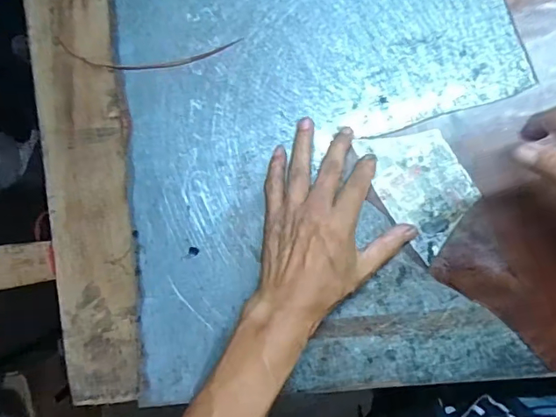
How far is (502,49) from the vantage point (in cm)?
41.6

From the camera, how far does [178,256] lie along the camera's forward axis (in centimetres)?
45.2

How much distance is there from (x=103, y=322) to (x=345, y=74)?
325 mm

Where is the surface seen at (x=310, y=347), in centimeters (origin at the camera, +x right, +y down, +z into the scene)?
(2.8, 12.3, 43.2)

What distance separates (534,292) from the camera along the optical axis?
15.87 inches

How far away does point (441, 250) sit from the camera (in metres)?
0.417

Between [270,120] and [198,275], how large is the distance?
0.516 ft

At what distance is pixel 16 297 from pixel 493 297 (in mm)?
1113

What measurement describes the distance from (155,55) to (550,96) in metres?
0.350

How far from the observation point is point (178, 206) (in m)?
0.455

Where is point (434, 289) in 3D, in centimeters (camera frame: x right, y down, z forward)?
(13.4, 6.9, 41.8)

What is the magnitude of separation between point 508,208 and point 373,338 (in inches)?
6.25

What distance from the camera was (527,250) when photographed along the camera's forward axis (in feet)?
1.332

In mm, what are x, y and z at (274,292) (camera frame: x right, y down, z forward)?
(-3, 65, 381)

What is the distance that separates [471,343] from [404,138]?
0.601ft

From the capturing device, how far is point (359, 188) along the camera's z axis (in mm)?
398

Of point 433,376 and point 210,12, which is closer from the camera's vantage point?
point 433,376

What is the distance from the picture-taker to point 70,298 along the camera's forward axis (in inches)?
18.59

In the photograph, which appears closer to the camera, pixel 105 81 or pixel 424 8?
pixel 424 8

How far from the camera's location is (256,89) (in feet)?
1.479
